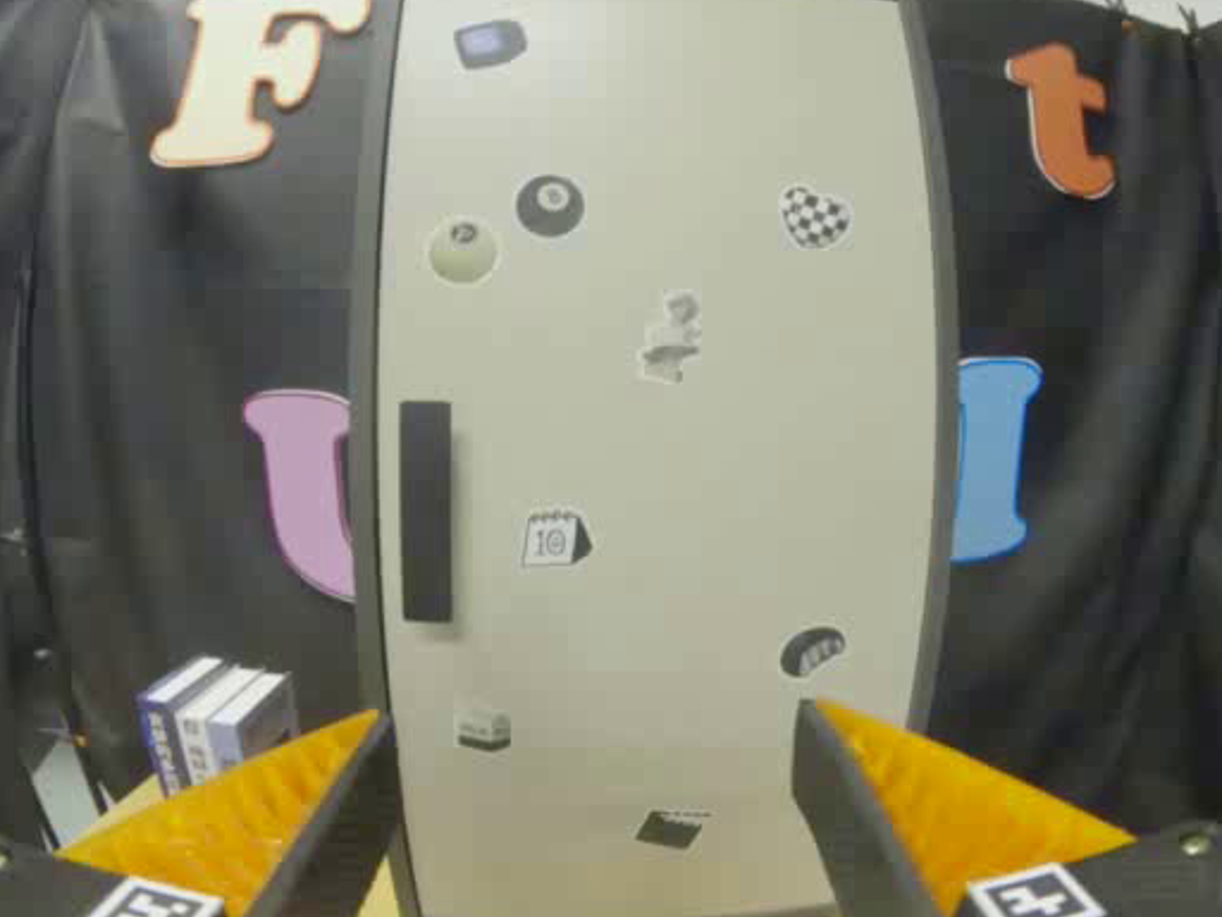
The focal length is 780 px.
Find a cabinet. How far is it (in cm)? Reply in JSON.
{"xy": [655, 445], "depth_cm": 43.4}
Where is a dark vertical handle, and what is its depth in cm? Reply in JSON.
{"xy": [426, 509], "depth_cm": 41.7}
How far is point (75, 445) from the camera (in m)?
0.80
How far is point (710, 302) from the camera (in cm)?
43.3
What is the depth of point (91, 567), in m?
0.81
